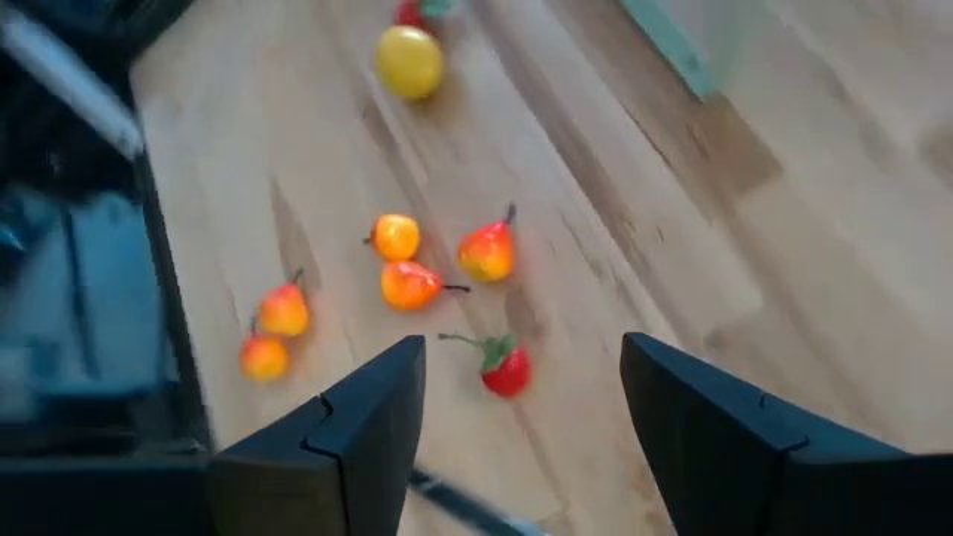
(1) Required end-effector translation to the red toy strawberry seen at x=504, y=371? Answer in millimetres. Roughly is fine.
Solution: left by 1 millimeter, down by 85 millimeters, forward by 123 millimeters
(2) Question for the scene: gripper goes 200 millimeters ahead in its facing direction — is the yellow lemon still beyond it? (yes/no)
Solution: yes
(3) how far should the hand go to the side and up or down to be in front of the yellow lemon
Answer in millimetres. Roughly is fine.
Solution: left by 60 millimeters, up by 78 millimeters
